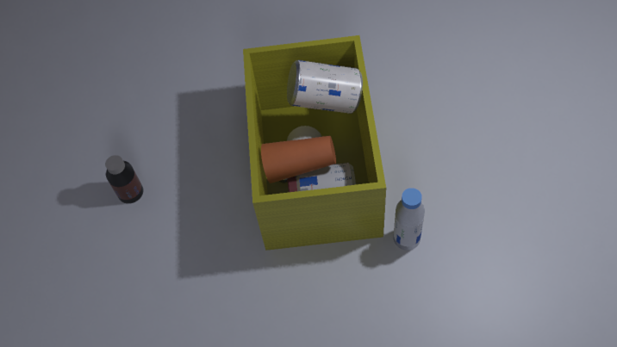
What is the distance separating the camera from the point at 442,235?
3.996 feet

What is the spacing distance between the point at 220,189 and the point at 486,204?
1.523 feet

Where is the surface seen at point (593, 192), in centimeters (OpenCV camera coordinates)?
(48.4, 3.2, 124.1)

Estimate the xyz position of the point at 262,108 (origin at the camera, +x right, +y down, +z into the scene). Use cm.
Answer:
(-8.7, -12.2, 136.6)

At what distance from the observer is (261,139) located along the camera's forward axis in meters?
1.282

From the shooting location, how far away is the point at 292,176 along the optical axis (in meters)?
1.196

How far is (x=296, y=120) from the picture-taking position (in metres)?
1.353

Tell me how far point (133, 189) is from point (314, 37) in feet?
1.573

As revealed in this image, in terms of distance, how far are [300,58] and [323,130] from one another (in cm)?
15.4

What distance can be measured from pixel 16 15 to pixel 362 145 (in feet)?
2.660

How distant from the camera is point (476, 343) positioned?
1.122 m

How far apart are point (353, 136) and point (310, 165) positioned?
19.3cm

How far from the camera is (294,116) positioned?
1.357 meters

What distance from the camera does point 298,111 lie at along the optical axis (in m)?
1.363

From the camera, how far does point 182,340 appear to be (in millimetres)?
1153

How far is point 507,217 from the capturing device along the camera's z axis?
4.026 ft

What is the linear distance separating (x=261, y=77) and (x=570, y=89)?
57.4 cm

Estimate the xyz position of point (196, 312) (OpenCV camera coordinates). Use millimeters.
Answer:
(-183, 226, 1176)
